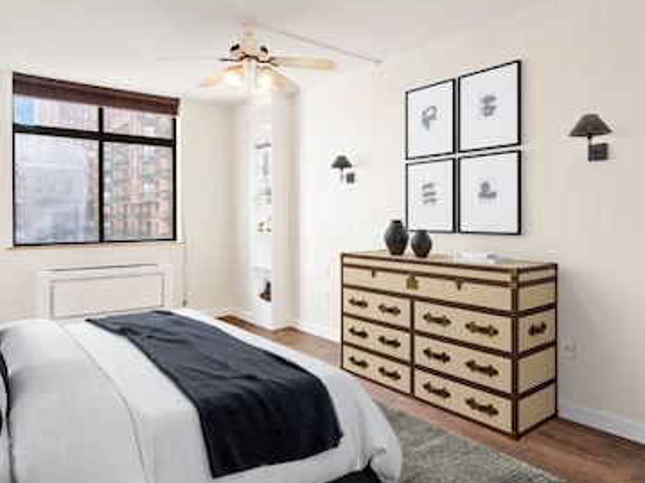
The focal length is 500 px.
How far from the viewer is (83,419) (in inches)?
65.6

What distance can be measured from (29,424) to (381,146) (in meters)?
3.38

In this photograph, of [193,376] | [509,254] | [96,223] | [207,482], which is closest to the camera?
[207,482]

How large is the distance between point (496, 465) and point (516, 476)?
113mm

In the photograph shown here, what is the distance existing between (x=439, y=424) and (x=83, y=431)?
2094 mm

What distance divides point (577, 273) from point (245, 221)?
379cm

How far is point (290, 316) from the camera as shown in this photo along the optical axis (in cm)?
547

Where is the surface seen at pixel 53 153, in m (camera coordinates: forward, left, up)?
(4.96, 2.71, 0.89)

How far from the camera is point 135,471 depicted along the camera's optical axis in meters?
1.60

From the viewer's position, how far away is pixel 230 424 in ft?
6.07

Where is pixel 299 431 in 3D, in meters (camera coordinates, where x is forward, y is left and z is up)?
(1.99, 0.09, -0.73)

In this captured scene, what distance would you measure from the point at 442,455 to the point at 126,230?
13.4 ft

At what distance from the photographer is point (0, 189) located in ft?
15.1

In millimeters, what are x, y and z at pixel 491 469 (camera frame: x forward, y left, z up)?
(2522, -822, -1106)

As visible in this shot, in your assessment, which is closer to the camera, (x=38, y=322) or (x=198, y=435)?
(x=198, y=435)

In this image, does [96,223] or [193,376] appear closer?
[193,376]

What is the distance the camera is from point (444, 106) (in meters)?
3.73

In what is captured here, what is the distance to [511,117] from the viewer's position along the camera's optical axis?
3316 millimetres

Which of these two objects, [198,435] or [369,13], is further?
[369,13]

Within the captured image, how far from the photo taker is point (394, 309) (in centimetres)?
355

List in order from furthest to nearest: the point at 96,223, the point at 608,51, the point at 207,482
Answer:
the point at 96,223, the point at 608,51, the point at 207,482

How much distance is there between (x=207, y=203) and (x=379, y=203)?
2397mm

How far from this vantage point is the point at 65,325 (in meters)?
2.98
